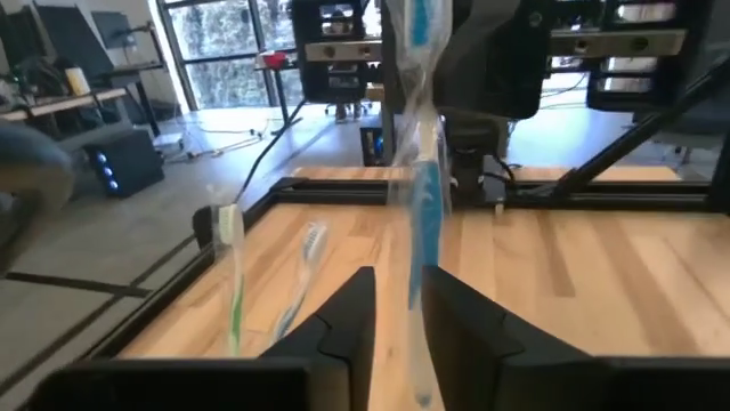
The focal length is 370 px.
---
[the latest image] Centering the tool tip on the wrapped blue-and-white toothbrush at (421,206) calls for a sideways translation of 0.3 inches right.
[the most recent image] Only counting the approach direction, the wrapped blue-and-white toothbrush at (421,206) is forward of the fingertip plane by 0.5 inches.
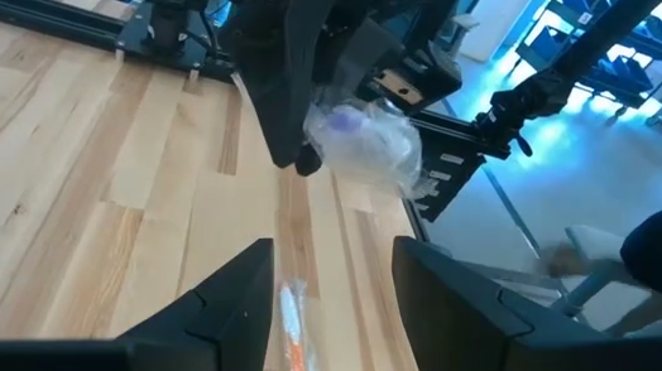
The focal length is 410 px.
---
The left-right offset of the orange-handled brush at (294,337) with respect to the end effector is 0.6 inches left.
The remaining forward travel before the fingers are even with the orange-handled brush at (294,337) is 7.3 inches.
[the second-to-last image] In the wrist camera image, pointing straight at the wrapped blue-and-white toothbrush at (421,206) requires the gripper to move up.
